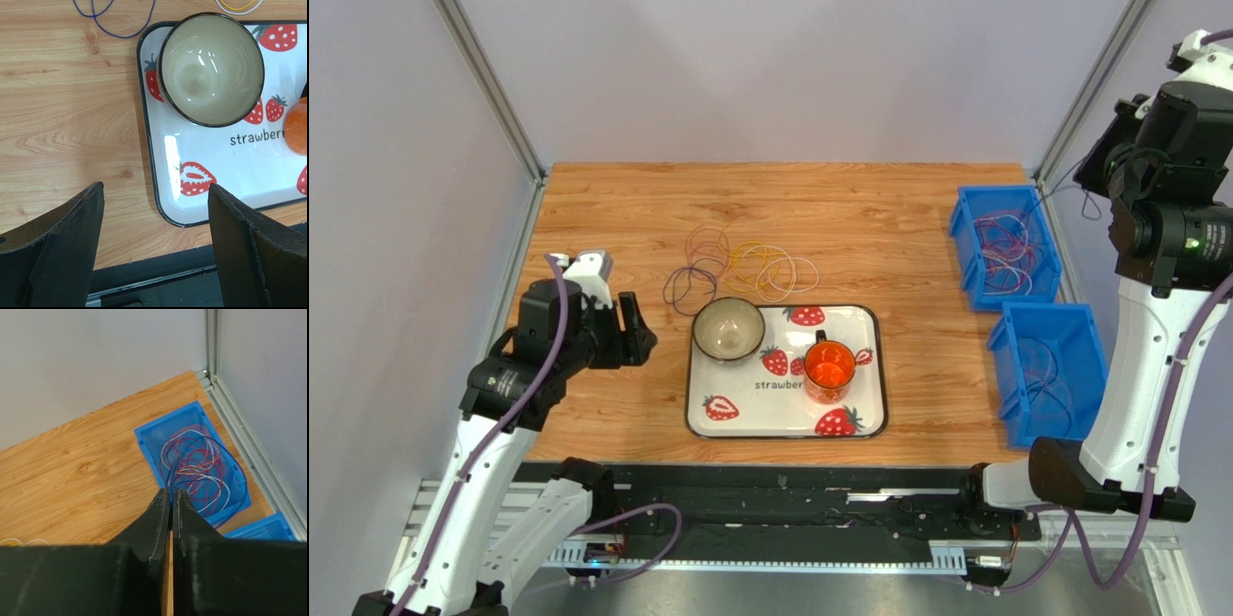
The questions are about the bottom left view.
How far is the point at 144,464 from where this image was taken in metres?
0.677

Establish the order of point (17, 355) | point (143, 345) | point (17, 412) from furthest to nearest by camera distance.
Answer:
point (17, 412), point (143, 345), point (17, 355)

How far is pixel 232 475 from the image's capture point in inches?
21.64

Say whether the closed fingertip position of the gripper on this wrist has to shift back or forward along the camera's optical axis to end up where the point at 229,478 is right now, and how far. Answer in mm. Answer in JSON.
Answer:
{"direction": "forward", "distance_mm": 431}

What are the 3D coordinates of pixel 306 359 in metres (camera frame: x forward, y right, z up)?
(0.371, 0.216, 0.146)

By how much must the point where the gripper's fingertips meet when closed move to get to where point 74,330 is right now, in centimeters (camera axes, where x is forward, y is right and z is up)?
(39.4, -16.2, 27.4)

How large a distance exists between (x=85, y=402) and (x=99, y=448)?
127 mm

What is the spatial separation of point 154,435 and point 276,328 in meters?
0.314

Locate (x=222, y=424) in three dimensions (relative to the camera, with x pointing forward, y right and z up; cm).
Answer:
(71.1, 18.3, 10.0)

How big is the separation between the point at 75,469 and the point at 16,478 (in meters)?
0.163

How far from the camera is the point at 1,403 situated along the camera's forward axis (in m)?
0.636

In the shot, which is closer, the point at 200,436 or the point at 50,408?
the point at 200,436

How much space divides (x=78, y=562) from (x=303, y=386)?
0.459 m

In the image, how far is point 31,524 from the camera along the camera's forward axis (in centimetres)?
67.6

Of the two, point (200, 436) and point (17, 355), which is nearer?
point (17, 355)

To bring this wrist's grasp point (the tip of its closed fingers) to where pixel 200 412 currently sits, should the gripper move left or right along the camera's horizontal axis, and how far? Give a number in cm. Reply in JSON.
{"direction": "right", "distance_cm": 9.2}

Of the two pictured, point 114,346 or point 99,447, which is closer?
point 114,346

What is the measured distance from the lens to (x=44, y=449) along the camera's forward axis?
74.9 cm

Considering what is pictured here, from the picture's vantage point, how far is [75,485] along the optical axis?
27.29 inches

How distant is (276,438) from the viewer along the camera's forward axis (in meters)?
0.571

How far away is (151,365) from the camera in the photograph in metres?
0.694

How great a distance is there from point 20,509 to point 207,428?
49.4 cm

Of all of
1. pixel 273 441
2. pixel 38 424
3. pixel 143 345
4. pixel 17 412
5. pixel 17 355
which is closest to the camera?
pixel 17 355

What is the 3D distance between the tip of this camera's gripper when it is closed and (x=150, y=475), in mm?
515

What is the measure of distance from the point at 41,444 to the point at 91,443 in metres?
0.139

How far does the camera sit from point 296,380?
0.415m

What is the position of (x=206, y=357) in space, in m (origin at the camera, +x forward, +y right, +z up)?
(0.730, 0.143, 0.284)
